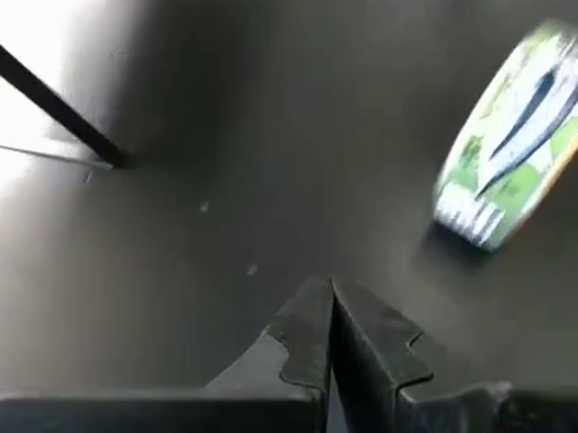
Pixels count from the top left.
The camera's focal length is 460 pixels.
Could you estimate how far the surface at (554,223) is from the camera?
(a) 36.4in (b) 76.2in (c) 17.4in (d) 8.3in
(d) 8.3in
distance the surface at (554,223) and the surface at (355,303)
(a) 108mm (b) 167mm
(b) 167mm
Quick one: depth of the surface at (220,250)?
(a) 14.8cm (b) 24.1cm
(b) 24.1cm
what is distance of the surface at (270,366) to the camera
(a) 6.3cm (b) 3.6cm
(a) 6.3cm
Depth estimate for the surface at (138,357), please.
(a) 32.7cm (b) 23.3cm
(b) 23.3cm
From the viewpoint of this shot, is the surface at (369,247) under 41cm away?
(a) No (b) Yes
(b) Yes
